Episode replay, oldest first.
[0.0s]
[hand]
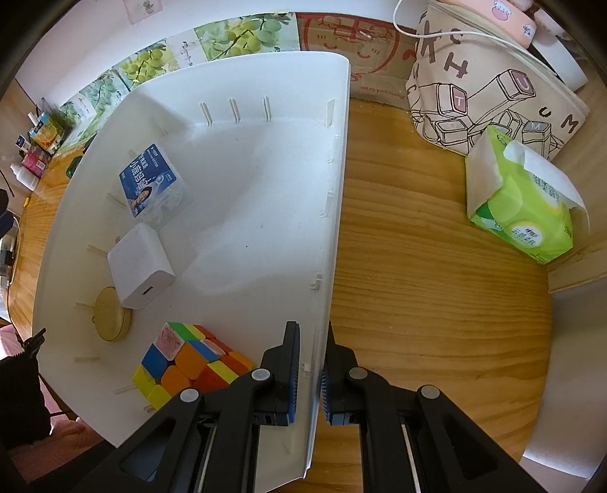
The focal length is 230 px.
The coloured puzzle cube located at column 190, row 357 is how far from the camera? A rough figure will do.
Roughly 4 in.
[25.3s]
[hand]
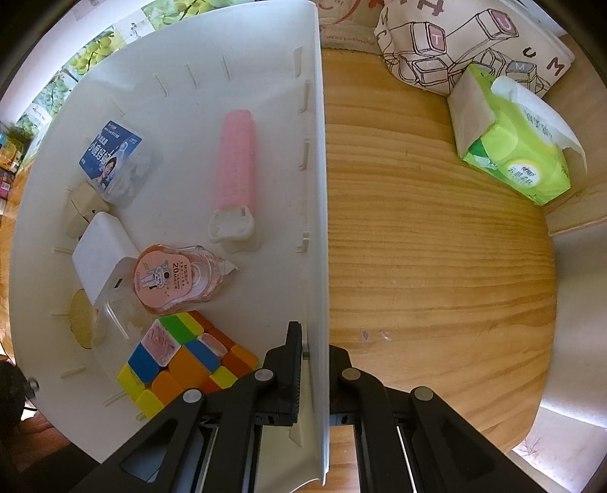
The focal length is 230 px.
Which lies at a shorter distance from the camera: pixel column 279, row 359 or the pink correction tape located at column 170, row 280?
Pixel column 279, row 359.
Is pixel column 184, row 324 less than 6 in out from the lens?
Yes.
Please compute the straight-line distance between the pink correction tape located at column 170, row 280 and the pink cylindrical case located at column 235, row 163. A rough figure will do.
Roughly 3 in.
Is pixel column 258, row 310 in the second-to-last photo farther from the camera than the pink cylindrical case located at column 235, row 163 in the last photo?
Yes.
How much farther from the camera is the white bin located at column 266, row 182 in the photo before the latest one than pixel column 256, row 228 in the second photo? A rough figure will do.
2 in.
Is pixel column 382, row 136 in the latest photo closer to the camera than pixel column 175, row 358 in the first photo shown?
No.
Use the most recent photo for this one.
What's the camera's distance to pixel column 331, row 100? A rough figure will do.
Roughly 7 in.
